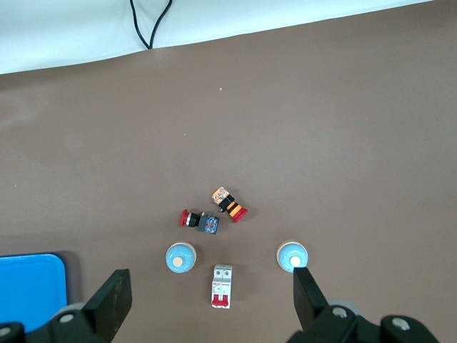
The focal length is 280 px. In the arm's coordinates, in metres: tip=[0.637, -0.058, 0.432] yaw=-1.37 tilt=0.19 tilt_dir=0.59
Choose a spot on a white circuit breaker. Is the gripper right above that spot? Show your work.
White circuit breaker: pixel (223, 271)
Where the gripper would land: (237, 212)
Gap right in the picture ≈ -0.030 m
Gap up in the picture ≈ -0.116 m
Picture right, in the arm's axes = (cos(yaw), sin(yaw)) = (cos(-1.37), sin(-1.37)) = (0.199, -0.980)
Picture up, in the arm's axes = (-sin(yaw), cos(yaw)) = (0.980, 0.199)
Move = gap right · picture right + gap up · picture up = -0.030 · (0.199, -0.980) + (-0.116) · (0.980, 0.199) = (-0.120, 0.006) m
Goal = tip + move = (0.637, -0.058) + (-0.120, 0.006) = (0.517, -0.052) m
Distance to move = √((-0.120)² + 0.006²) = 0.120 m
Lined up (within 0.02 m)? 0.120 ≥ 0.02, so no
